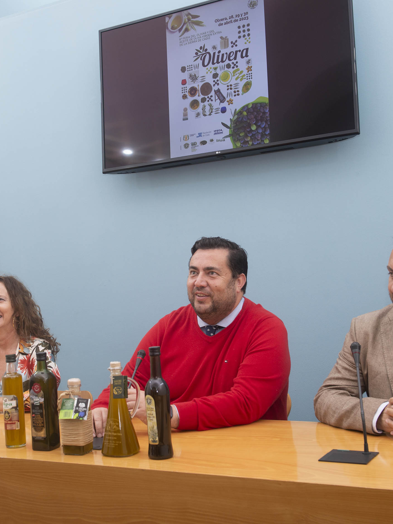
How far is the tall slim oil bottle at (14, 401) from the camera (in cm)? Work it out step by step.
Edge pixels: (10, 354), (15, 447)
Actual size parallel to the image plane ≈ 27.3 cm
Apparent size = √((15 − 10)² + (447 − 354)²) = 93 px
Focal length ≈ 550 px
Distance = focal length × actual size / apparent size = 550 × 27.3 / 93 = 161.5 cm
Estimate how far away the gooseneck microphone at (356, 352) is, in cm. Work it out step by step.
Edge pixels: (358, 342), (326, 461)
Actual size parallel to the image plane ≈ 30.6 cm
Apparent size = √((358 − 326)² + (461 − 342)²) = 123 px
Distance = focal length × actual size / apparent size = 550 × 30.6 / 123 = 136.8 cm
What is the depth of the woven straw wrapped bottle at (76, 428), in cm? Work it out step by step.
Edge pixels: (75, 378), (76, 455)
Actual size parallel to the image plane ≈ 20.9 cm
Apparent size = √((76 − 75)² + (455 − 378)²) = 77 px
Distance = focal length × actual size / apparent size = 550 × 20.9 / 77 = 149.3 cm
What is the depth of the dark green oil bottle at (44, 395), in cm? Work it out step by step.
Edge pixels: (41, 351), (46, 451)
Actual size parallel to the image plane ≈ 28.2 cm
Apparent size = √((46 − 41)² + (451 − 351)²) = 100 px
Distance = focal length × actual size / apparent size = 550 × 28.2 / 100 = 155.1 cm
